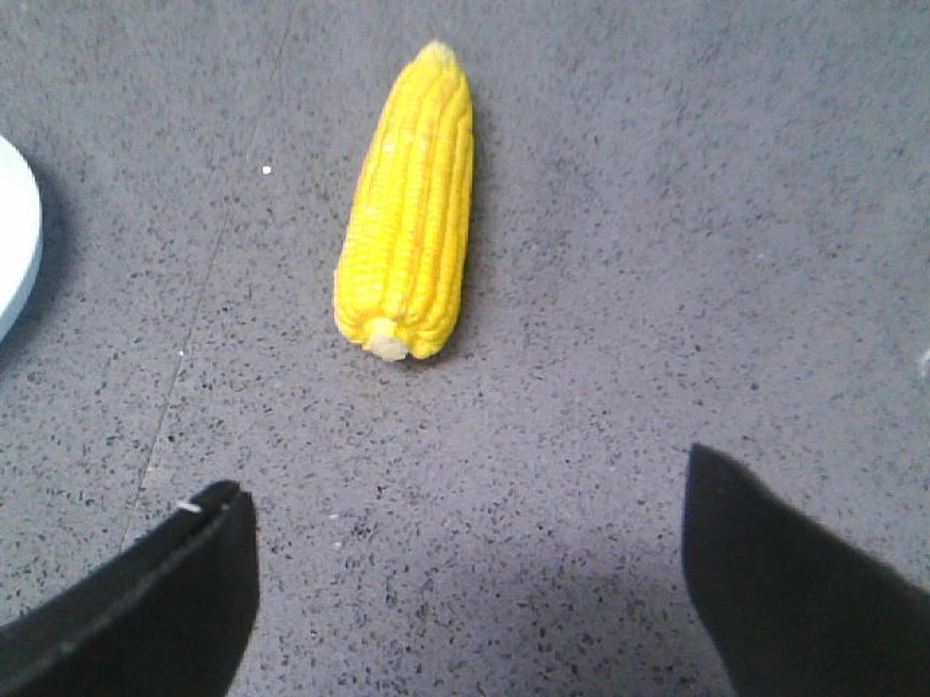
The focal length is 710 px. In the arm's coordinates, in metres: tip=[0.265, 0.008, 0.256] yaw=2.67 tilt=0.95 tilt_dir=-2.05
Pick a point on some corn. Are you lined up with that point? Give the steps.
Corn: at (407, 208)
Spot straight below the gripper: (477, 674)
Error right in the picture ≈ -0.024 m
Error up in the picture ≈ 0.162 m
Picture right, in the arm's axes = (cos(yaw), sin(yaw)) = (cos(2.67), sin(2.67)) = (-0.891, 0.454)
Picture up, in the arm's axes = (-sin(yaw), cos(yaw)) = (-0.454, -0.891)
Move = error right · picture right + error up · picture up = -0.024 · (-0.891, 0.454) + 0.162 · (-0.454, -0.891) = (-0.052, -0.155) m
New position = tip + move = (0.265, 0.008) + (-0.052, -0.155) = (0.213, -0.147) m
Distance to move = √((-0.052)² + (-0.155)²) = 0.163 m
Lined up (within 0.02 m)? 0.163 ≥ 0.02, so no
